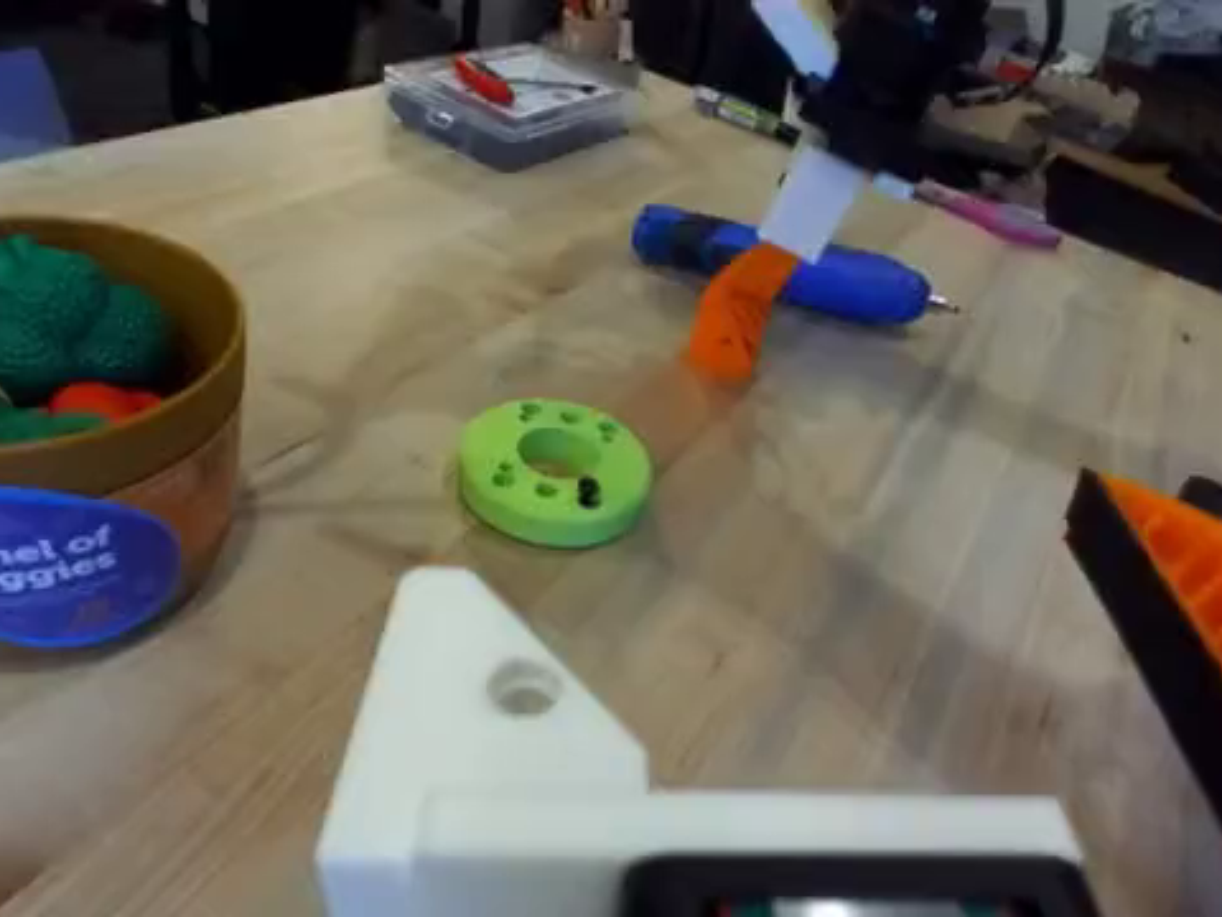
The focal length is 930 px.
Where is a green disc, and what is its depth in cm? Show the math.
Position in the image: (556, 472)
Opposite edges: (459, 473), (650, 473)
Size in pixels = 650 - 459 = 191 px
Real size ≈ 8.6 cm
Distance from the camera = focal length · real size / size in pixels = 930 · 8.6 / 191 = 41.9 cm
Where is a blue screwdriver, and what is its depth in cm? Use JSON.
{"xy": [856, 284], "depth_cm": 61.7}
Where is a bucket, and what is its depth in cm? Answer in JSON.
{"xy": [34, 543], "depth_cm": 26.5}
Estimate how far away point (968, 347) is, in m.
0.65
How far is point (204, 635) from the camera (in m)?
0.33
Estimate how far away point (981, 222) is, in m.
0.85
